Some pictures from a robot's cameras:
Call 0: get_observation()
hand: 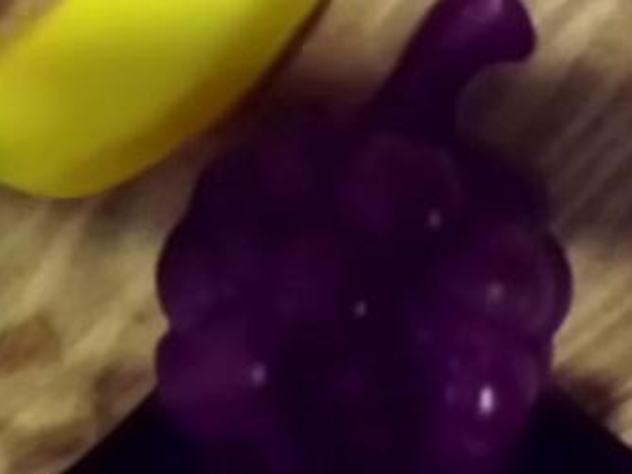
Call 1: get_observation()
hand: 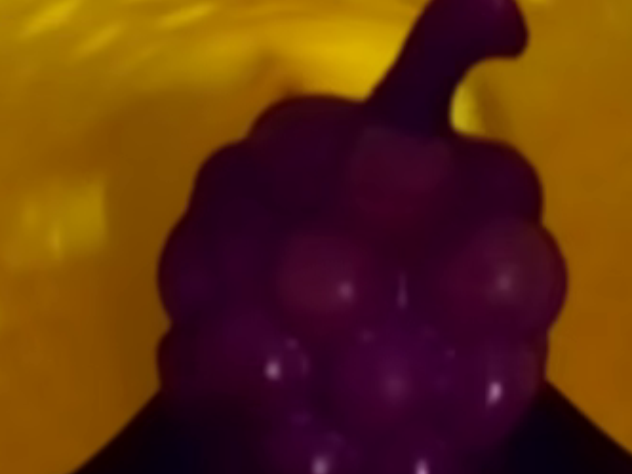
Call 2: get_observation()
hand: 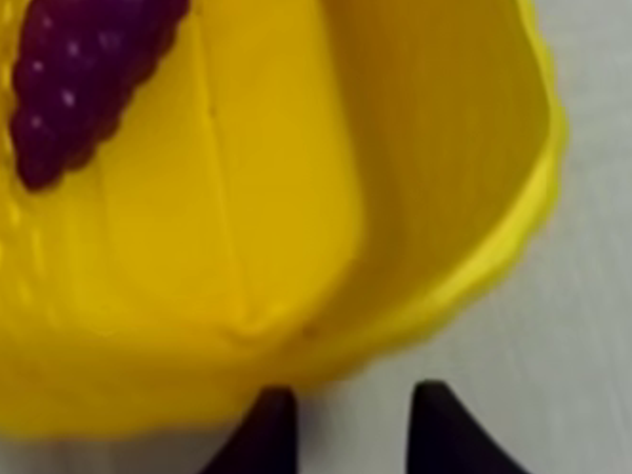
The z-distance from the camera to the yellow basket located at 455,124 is 22.3cm.
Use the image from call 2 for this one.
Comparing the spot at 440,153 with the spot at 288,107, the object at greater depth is the spot at 288,107.
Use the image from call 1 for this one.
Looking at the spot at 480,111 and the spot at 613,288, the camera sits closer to the spot at 613,288.
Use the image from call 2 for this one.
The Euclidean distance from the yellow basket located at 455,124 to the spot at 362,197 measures 6.3cm.
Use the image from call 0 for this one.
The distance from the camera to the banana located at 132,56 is 10.9cm.
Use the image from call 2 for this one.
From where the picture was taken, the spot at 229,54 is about 29.5cm away.
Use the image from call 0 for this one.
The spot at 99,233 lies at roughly 15.5cm from the camera.
